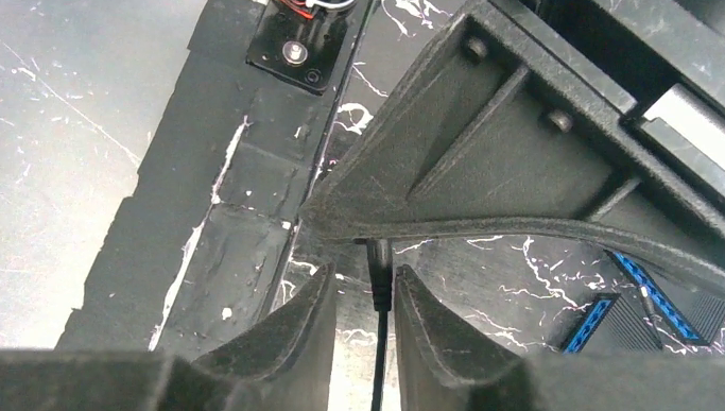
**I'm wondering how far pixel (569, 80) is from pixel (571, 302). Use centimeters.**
36.5 centimeters

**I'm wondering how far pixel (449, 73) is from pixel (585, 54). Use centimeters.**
3.5 centimeters

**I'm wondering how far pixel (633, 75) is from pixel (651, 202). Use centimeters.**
3.1 centimeters

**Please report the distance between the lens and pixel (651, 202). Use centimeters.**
11.2 centimeters

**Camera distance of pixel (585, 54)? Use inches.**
4.6 inches

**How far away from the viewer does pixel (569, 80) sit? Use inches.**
4.3 inches

